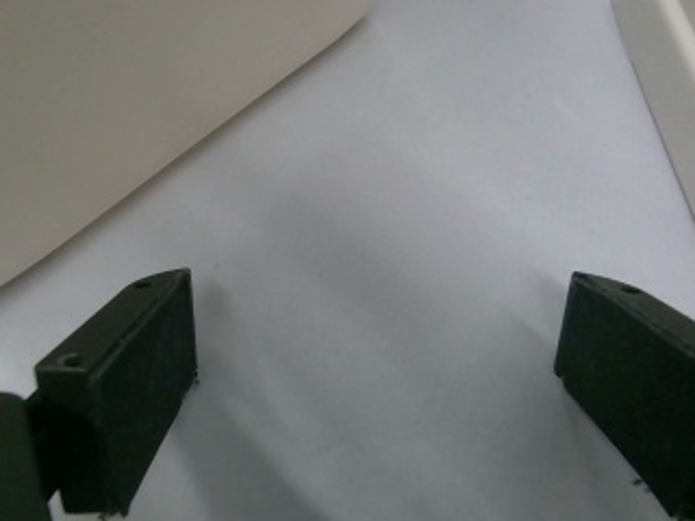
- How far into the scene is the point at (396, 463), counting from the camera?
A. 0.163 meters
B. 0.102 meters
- B
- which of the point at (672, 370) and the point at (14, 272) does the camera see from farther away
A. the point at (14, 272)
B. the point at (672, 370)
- A
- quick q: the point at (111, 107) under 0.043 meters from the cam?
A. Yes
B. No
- B
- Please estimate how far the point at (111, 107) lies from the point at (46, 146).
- 0.016 meters.
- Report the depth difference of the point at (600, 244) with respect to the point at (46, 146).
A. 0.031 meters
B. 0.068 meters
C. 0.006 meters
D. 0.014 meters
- A
